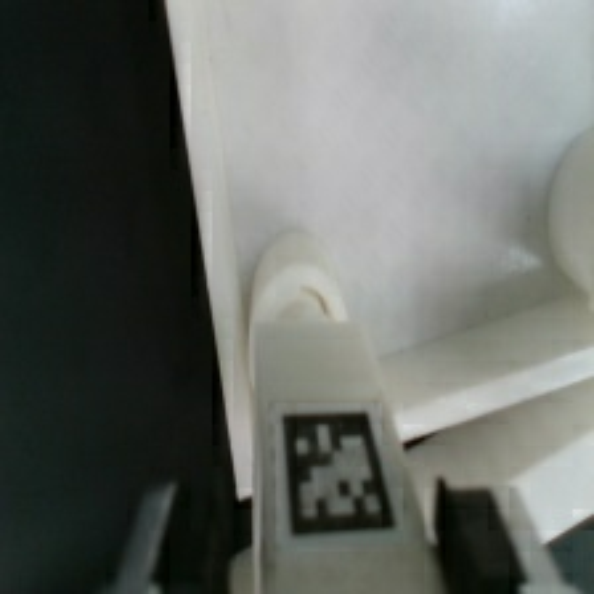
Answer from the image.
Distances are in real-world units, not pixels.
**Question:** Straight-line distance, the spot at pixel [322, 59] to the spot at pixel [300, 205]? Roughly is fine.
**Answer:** 1 inch.

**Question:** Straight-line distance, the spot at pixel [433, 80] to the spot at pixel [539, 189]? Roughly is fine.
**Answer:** 2 inches.

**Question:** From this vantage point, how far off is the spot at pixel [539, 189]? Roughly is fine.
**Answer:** 6 inches.

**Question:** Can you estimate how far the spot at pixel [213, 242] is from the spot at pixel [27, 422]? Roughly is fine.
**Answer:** 4 inches.

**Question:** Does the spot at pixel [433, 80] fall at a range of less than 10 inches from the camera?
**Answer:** Yes.

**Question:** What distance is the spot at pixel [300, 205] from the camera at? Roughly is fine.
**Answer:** 6 inches.

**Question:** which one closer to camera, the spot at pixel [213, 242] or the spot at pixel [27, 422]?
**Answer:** The spot at pixel [213, 242].

